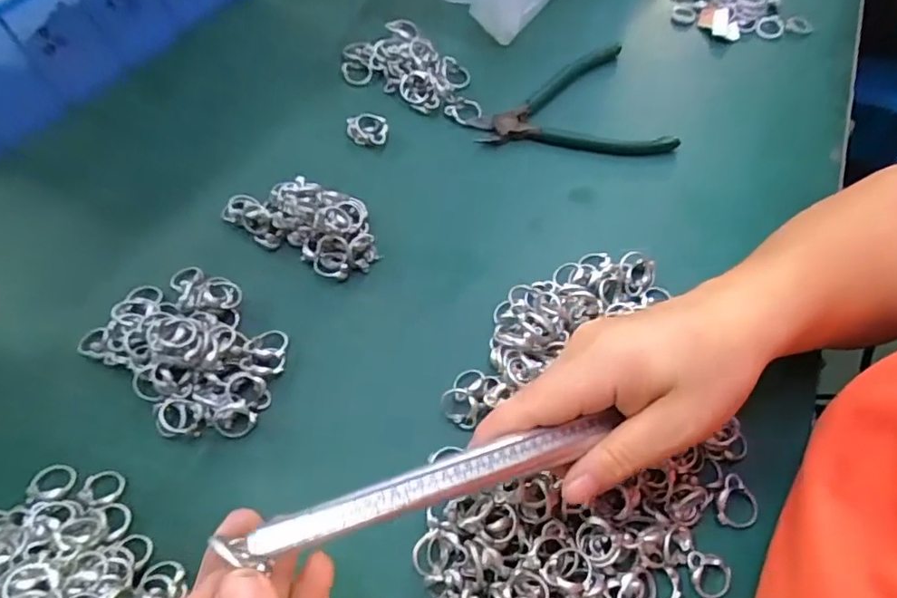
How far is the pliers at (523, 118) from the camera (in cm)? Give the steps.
Opposite edges: (479, 140), (680, 140)
Real size across the line of sight ≈ 15.6 cm
Size in pixels = 680 − 479 = 201 px
Focal length ≈ 560 px
Depth = focal length × real size / size in pixels = 560 × 15.6 / 201 = 43.5 cm
